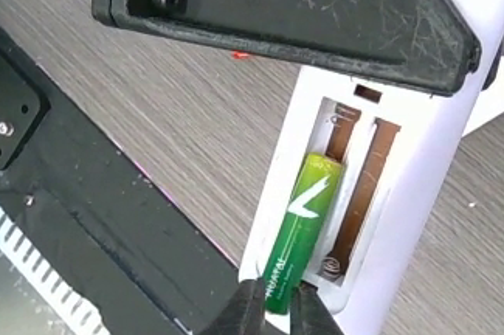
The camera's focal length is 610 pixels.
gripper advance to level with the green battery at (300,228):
1.6 cm
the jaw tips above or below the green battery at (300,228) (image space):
below
